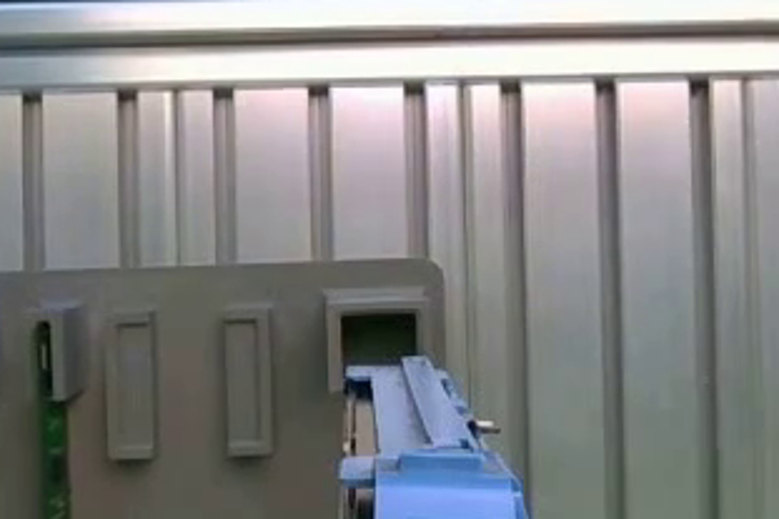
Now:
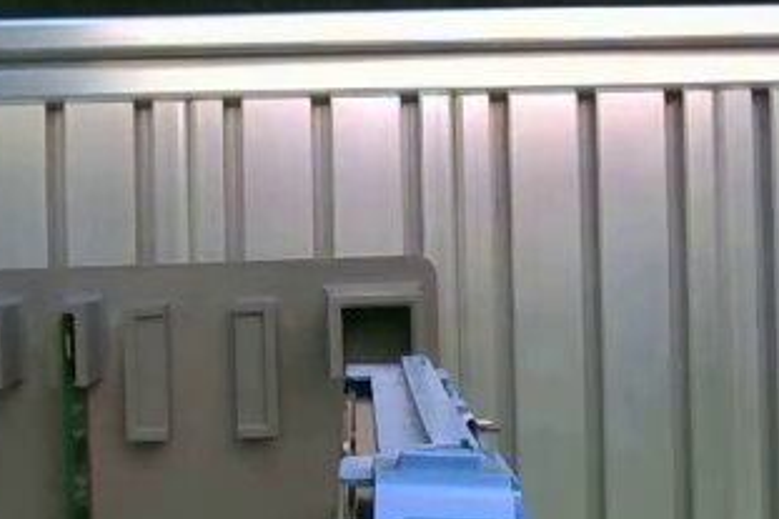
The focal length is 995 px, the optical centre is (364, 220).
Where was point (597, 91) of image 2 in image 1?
[616, 81]
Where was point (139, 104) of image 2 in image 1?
[122, 94]
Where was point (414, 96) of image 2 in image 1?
[419, 86]
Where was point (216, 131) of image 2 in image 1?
[206, 124]
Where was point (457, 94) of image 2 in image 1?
[465, 83]
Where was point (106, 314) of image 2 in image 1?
[86, 321]
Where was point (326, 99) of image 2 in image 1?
[325, 89]
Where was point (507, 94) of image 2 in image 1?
[519, 83]
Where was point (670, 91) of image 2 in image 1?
[695, 81]
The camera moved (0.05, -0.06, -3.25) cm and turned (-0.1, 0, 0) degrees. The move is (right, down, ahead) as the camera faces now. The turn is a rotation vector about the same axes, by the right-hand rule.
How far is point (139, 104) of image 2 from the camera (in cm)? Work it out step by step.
Match in image 1: (122, 94)
Lens distortion: small
Corrected for the turn = (122, 94) rotated by (0.1, 0, 0) degrees = (122, 92)
Parallax in x = 122 − 139 = -17 px
Pixels from centre = 122 − 364 = -242 px
Depth = (focal length × move right − pixels from centre × move ahead) / parallax = (995 × 0.05 − (-242) × (-3.25)) / (-17) = (49.75 − 786.5) / (-17) = -736.75 / (-17) = 43.3 cm
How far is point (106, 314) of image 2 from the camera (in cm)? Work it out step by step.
Match in image 1: (86, 321)
Lens distortion: small
Corrected for the turn = (86, 321) rotated by (0.1, 0, 0) degrees = (86, 319)
Parallax in x = 86 − 106 = -20 px
Pixels from centre = 86 − 364 = -278 px
Depth = (focal length × move right − pixels from centre × move ahead) / parallax = (995 × 0.05 − (-278) × (-3.25)) / (-20) = (49.75 − 903.5) / (-20) = -853.75 / (-20) = 42.7 cm
